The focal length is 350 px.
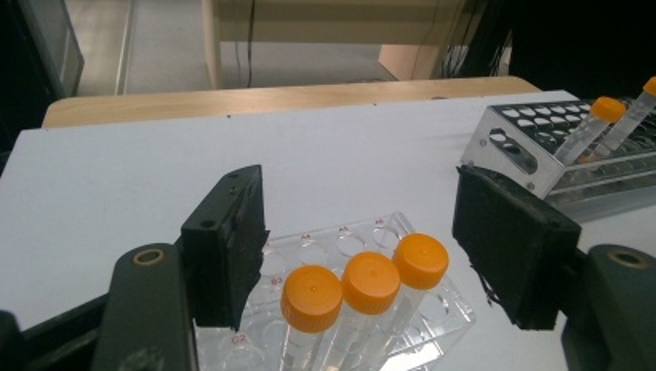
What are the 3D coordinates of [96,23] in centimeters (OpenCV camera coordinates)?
(-152.1, -106.9, 223.5)

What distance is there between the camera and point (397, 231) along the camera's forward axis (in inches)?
8.38

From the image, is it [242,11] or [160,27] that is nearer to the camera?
[242,11]

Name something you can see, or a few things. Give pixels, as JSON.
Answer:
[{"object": "clear rack", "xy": [445, 312]}]

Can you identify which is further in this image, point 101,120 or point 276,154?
point 101,120

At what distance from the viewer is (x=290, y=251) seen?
0.190 m

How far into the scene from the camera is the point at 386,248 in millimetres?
204

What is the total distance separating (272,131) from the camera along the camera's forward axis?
0.396 m

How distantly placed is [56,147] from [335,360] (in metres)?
0.332

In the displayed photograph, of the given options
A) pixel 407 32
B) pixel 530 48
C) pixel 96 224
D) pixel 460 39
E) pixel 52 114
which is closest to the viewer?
pixel 96 224

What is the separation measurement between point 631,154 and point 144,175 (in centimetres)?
45.6

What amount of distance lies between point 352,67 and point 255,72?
64.5 centimetres

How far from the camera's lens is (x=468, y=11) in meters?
1.675

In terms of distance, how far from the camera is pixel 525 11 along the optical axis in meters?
1.343

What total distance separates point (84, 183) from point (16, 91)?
1149 mm

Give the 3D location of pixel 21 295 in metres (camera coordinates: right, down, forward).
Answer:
(-0.196, 0.070, 0.217)

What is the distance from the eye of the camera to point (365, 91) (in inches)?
21.53

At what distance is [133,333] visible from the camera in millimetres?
50
